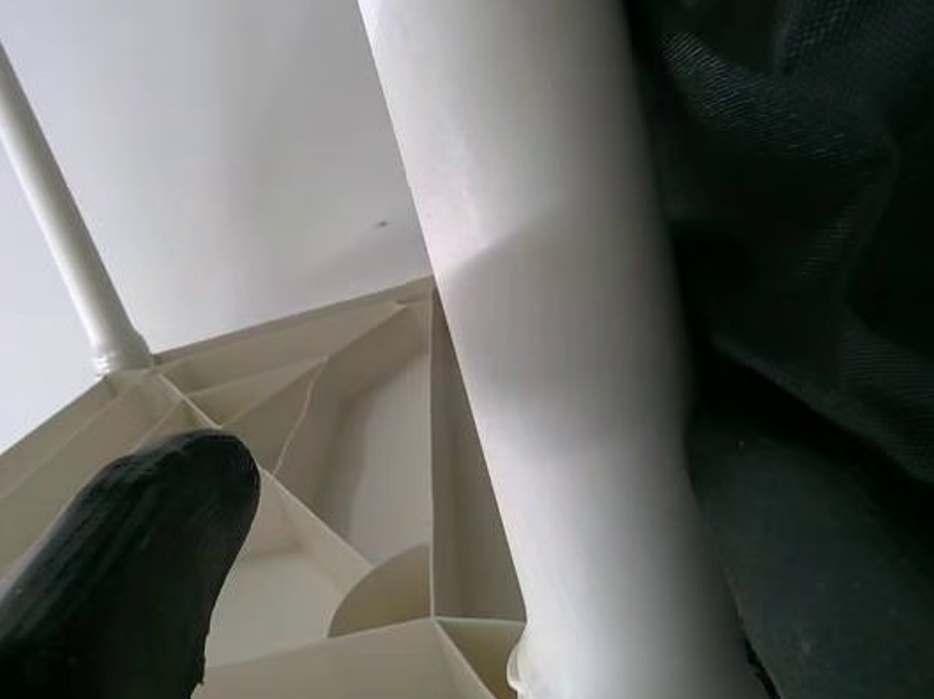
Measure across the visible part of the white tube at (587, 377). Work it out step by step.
Actual size ≈ 2.9 cm
Endpoints: (472, 405), (682, 355)
Size in the image = √((682 - 472)² + (405 - 355)²) = 216 px
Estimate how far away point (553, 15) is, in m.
0.081
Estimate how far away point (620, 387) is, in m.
0.091
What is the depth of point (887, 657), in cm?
6.0
